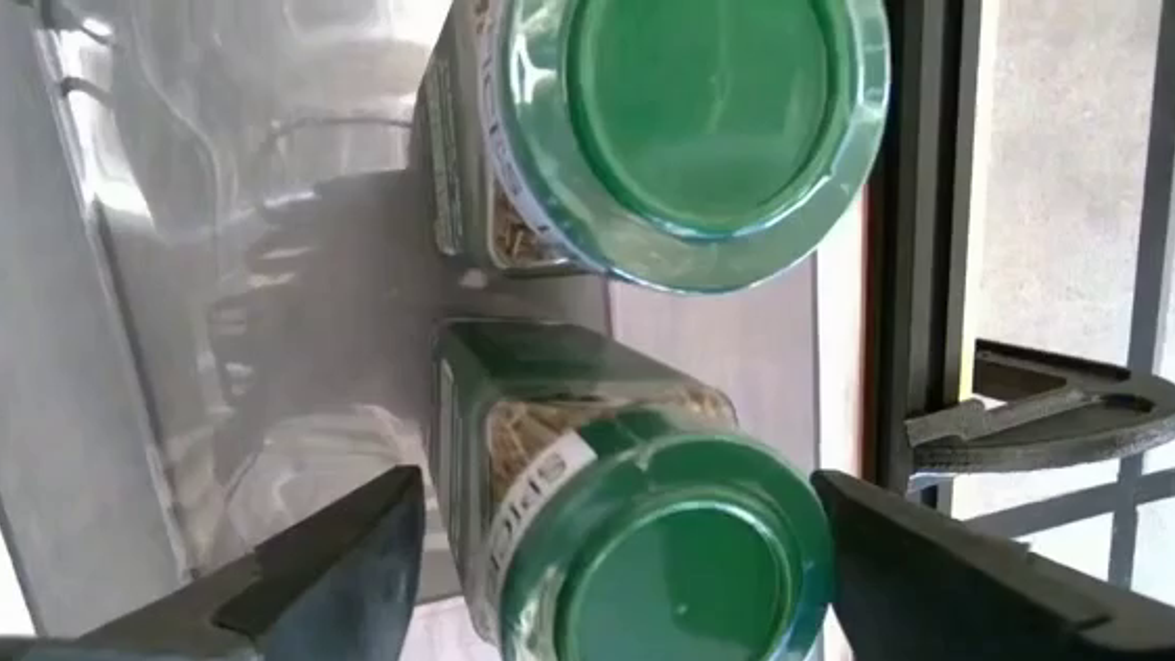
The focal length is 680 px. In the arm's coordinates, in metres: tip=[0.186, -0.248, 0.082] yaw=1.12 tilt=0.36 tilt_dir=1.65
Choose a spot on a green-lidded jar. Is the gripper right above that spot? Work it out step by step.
Green-lidded jar: pixel (638, 523)
Spot straight below the gripper: (621, 496)
Offset right in the picture ~ -0.011 m, ignoring height (the point only appears right of the landing spot because of the viewpoint)
Offset up in the picture ~ 0.008 m, ignoring height (the point only appears below the landing spot because of the viewpoint)
Picture right, in the arm's axes = (cos(yaw), sin(yaw)) = (cos(1.12), sin(1.12)) = (0.436, 0.900)
Picture up, in the arm's axes = (-sin(yaw), cos(yaw)) = (-0.900, 0.436)
Move = offset right * picture right + offset up * picture up = -0.011 * (0.436, 0.900) + 0.008 * (-0.900, 0.436) = (-0.012, -0.006) m
New position = tip + move = (0.186, -0.248) + (-0.012, -0.006) = (0.174, -0.254) m
Length of the move = sqrt((-0.012)**2 + (-0.006)**2) = 0.013 m
Lined up (within 0.02 m)? 0.013 < 0.02, so yes
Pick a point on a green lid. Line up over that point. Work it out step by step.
Green lid: pixel (699, 76)
Spot straight below the gripper: (621, 496)
Offset right in the picture ~ -0.004 m
Offset up in the picture ~ 0.057 m
Picture right, in the arm's axes = (cos(yaw), sin(yaw)) = (cos(1.12), sin(1.12)) = (0.436, 0.900)
Picture up, in the arm's axes = (-sin(yaw), cos(yaw)) = (-0.900, 0.436)
Move = offset right * picture right + offset up * picture up = -0.004 * (0.436, 0.900) + 0.057 * (-0.900, 0.436) = (-0.053, 0.021) m
New position = tip + move = (0.186, -0.248) + (-0.053, 0.021) = (0.133, -0.227) m
Length of the move = sqrt((-0.053)**2 + 0.021**2) = 0.057 m
Lined up to begin with (within 0.02 m)? 0.057 >= 0.02, so no
